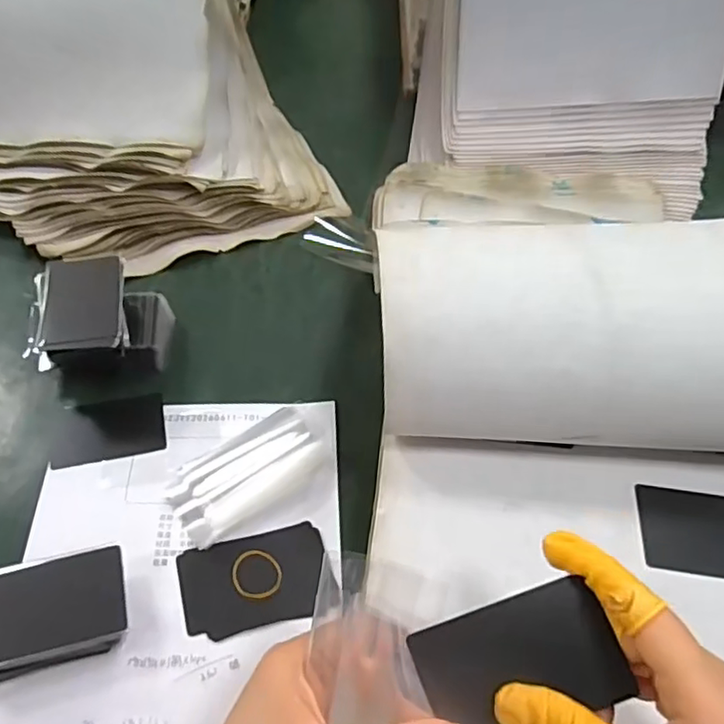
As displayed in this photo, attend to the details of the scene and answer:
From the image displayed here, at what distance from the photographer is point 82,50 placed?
0.585 metres

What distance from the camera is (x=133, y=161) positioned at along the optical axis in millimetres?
570

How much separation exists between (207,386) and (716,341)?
0.340 m

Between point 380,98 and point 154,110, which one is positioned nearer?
point 154,110

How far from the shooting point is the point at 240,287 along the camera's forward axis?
1.790 feet

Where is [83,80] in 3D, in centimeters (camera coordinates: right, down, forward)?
(-27.2, -27.3, 58.4)

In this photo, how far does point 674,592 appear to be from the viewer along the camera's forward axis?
360 mm

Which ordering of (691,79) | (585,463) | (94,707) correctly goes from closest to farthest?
(94,707), (585,463), (691,79)

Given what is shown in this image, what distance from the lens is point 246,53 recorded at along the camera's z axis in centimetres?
67.4

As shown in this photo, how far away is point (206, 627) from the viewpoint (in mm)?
360

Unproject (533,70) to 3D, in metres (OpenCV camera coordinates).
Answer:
(0.163, -0.280, 0.624)

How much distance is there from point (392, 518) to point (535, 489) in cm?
9.1

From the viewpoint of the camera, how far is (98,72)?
0.586m

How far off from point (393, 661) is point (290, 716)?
5.1 centimetres

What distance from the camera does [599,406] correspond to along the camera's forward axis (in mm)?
361

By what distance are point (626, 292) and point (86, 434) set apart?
0.380 meters

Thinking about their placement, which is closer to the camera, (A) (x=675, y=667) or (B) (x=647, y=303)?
(A) (x=675, y=667)

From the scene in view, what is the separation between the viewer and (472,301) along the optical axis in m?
0.368

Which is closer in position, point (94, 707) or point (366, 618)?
point (366, 618)

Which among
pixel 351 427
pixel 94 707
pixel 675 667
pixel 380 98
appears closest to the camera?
pixel 675 667

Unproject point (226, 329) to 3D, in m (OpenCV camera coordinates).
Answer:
(-0.117, -0.027, 0.513)

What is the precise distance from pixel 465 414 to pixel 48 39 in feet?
1.791

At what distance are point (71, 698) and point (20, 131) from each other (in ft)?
1.682
